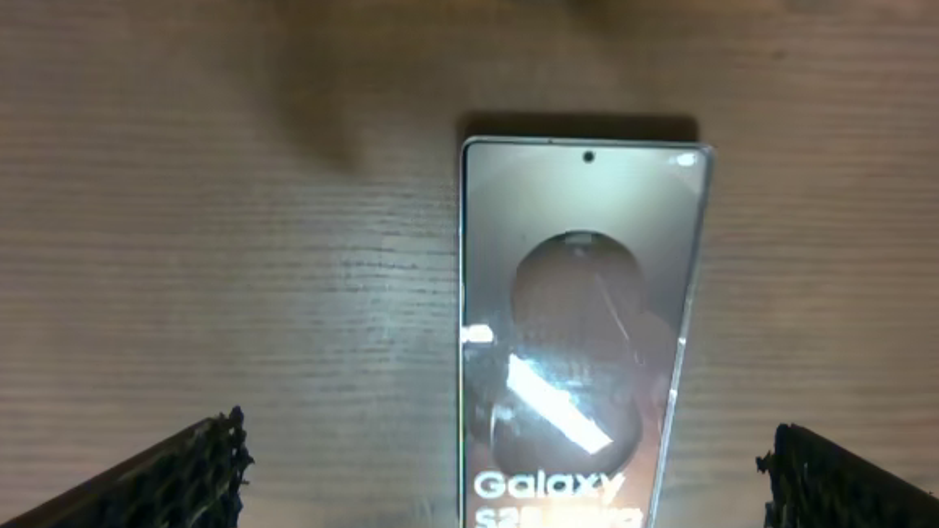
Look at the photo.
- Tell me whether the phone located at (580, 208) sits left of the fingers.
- no
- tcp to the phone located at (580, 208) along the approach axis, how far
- Roughly 8.6 cm.
